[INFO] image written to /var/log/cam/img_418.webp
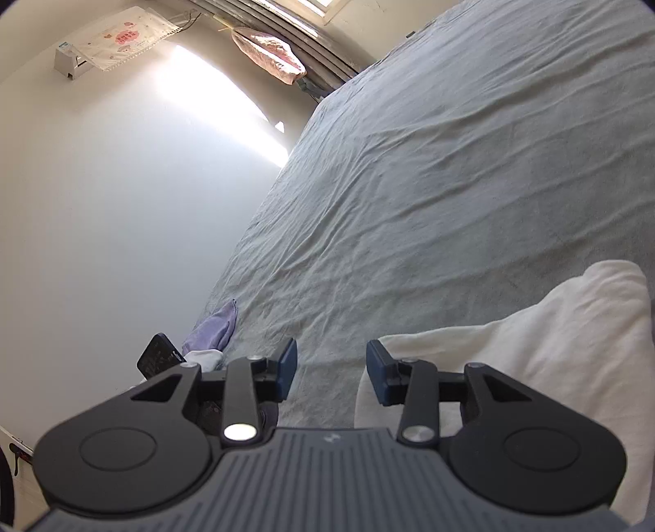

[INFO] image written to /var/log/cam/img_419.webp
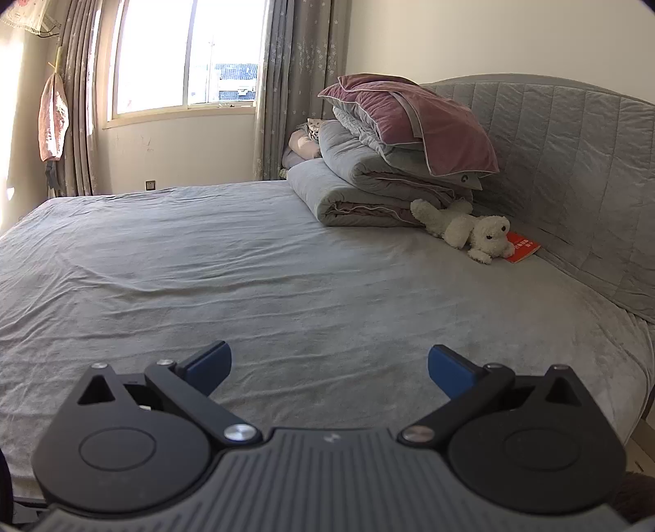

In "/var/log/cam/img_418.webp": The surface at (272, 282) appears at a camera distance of 56.0 cm.
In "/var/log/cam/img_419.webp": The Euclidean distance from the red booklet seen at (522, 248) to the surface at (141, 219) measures 127.5 cm.
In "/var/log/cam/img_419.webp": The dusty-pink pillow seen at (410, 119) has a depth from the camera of 72.9 cm.
